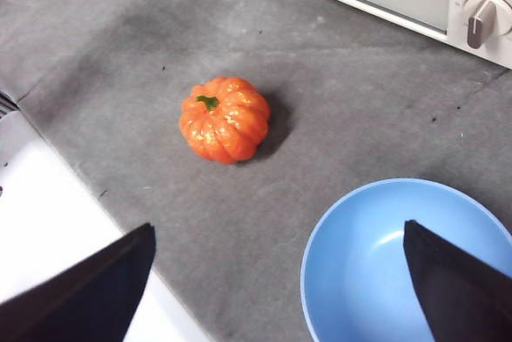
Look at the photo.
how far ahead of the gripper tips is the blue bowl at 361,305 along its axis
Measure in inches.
approximately 4.7 in
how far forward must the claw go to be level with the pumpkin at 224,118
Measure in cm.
approximately 22.4 cm
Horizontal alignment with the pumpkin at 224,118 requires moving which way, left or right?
left
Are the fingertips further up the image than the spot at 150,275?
yes
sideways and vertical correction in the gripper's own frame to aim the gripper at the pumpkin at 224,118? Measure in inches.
left by 1.9 in / down by 1.4 in
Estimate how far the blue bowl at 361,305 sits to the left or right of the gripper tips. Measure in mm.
right by 58 mm
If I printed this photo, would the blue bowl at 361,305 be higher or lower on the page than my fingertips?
lower
